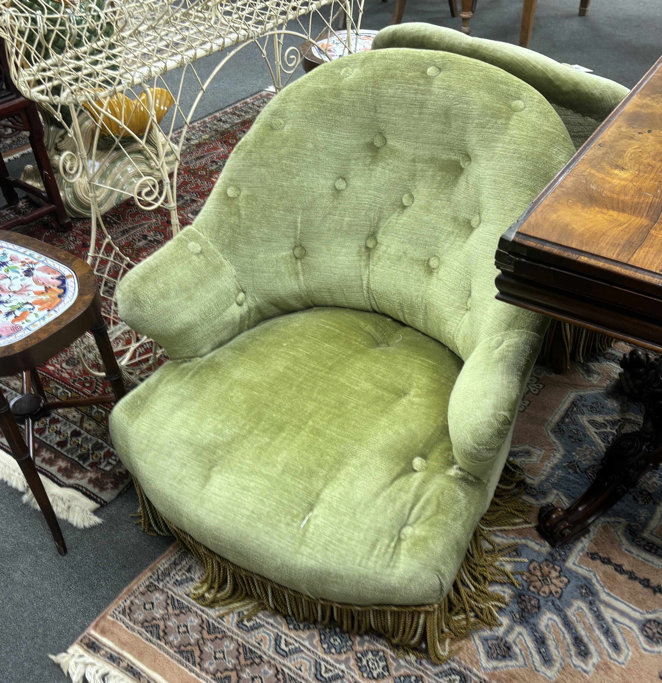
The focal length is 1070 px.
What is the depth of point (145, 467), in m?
1.65
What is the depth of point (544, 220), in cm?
134.7
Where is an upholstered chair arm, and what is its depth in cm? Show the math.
Location: (489, 398)
Edge pixels: (463, 468), (515, 330)
Span in the image = √((515 − 463)² + (468 − 330)²) = 147 px
True span ≈ 21.0 cm
Depth = focal length × true span / span in the image = 1070 × 21.0 / 147 = 152.9 cm
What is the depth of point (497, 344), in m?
1.57
